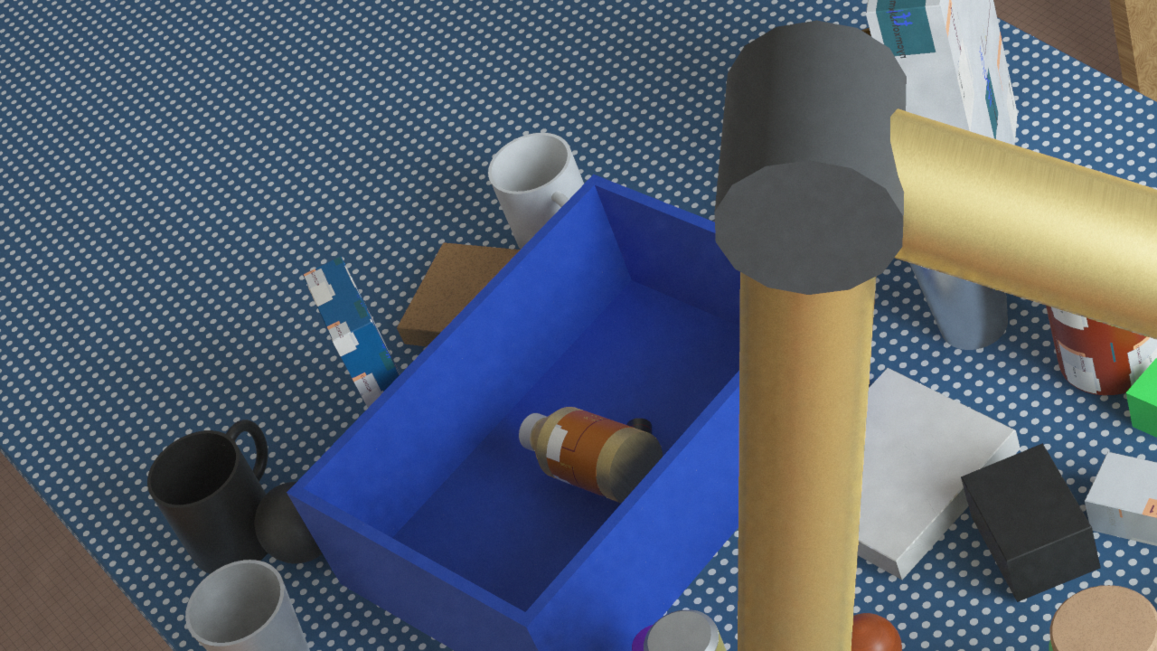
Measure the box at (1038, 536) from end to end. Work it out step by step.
Actual span ≈ 10.0 cm
Endpoints: (1001, 461), (1062, 583)
Apparent span = √((1062 − 1001)² + (583 − 461)²) = 136 px
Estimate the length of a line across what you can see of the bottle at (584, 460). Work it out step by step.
Actual span ≈ 5.8 cm
Endpoints: (575, 486), (600, 416)
Apparent span = √((600 − 575)² + (486 − 416)²) = 74 px
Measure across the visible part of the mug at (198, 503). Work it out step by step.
Actual span ≈ 8.4 cm
Endpoints: (162, 513), (261, 487)
Apparent span = √((261 − 162)² + (513 − 487)²) = 102 px
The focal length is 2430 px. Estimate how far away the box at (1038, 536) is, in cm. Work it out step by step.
Depth = focal length × actual span / apparent span = 2430 × 10.0 / 136 = 178.7 cm
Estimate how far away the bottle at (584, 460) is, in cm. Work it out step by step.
Depth = focal length × actual span / apparent span = 2430 × 5.8 / 74 = 190.5 cm
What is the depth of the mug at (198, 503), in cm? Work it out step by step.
Depth = focal length × actual span / apparent span = 2430 × 8.4 / 102 = 200.1 cm
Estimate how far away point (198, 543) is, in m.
1.981
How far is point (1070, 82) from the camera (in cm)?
211.9
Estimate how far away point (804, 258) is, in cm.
111.4
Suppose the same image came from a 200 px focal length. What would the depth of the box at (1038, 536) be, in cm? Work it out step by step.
Depth = focal length × actual span / apparent span = 200 × 10.0 / 136 = 14.7 cm
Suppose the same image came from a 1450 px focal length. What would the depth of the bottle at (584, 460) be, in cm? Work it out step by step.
Depth = focal length × actual span / apparent span = 1450 × 5.8 / 74 = 113.6 cm
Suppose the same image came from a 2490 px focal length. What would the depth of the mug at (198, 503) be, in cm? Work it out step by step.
Depth = focal length × actual span / apparent span = 2490 × 8.4 / 102 = 205.1 cm
